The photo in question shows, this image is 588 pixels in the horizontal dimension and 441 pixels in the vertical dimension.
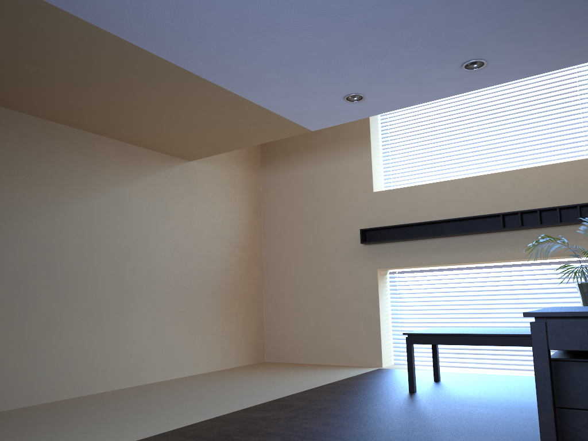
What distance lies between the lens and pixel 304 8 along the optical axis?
142 inches

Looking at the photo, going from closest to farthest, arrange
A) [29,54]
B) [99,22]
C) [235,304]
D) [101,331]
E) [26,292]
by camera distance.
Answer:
[99,22], [29,54], [26,292], [101,331], [235,304]

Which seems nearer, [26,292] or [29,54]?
[29,54]

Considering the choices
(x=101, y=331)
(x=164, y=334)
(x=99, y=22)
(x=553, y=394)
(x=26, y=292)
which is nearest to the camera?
(x=553, y=394)

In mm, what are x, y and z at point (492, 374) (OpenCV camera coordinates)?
(2442, 1727, 6247)

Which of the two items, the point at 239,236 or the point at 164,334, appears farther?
the point at 239,236

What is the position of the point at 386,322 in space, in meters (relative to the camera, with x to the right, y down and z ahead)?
(1.36, 1.30, 7.48)

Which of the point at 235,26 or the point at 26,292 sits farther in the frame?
the point at 26,292

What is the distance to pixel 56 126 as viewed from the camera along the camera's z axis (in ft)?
18.7

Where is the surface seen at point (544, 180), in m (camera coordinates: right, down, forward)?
(3.08, -0.66, 6.25)

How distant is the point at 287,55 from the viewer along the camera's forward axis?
14.1ft

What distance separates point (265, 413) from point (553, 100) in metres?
5.34

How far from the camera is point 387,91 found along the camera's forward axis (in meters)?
5.10

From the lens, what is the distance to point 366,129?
770 centimetres

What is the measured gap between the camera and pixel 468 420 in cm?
398

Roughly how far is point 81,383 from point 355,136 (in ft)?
16.5

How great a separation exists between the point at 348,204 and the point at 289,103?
2745mm

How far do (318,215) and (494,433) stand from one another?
16.0 ft

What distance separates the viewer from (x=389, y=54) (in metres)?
4.33

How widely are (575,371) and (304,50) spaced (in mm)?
3136

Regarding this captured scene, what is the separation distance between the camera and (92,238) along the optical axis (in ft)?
19.5

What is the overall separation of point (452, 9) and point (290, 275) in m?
5.25

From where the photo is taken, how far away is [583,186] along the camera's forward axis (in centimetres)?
601
